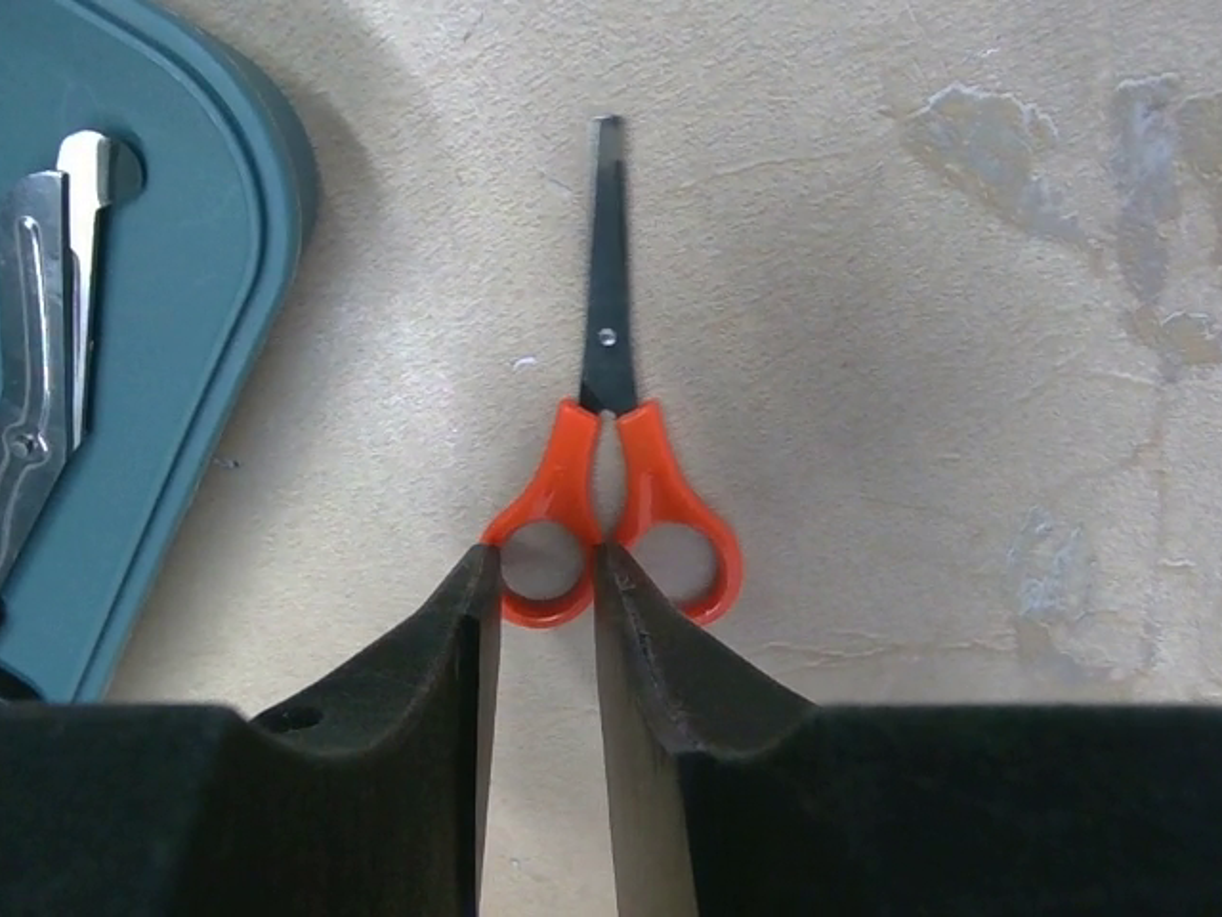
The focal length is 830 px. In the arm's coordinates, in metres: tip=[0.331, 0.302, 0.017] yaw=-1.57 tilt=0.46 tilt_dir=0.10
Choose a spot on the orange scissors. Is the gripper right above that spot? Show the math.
Orange scissors: at (661, 497)
Where the gripper would land: (548, 544)
Gap right in the image ≈ 0.020 m
Gap up in the image ≈ 0.011 m
Image right, in the arm's axes = (cos(yaw), sin(yaw)) = (cos(-1.57), sin(-1.57)) = (0.001, -1.000)
Image up, in the arm's axes = (-sin(yaw), cos(yaw)) = (1.000, 0.001)
Move = gap right × image right + gap up × image up = 0.020 × (0.001, -1.000) + 0.011 × (1.000, 0.001) = (0.011, -0.020) m
New position = tip + move = (0.331, 0.302) + (0.011, -0.020) = (0.342, 0.282) m
Length of the move = √(0.011² + (-0.020)²) = 0.023 m
Lined up (within 0.02 m)? 0.023 ≥ 0.02, so no
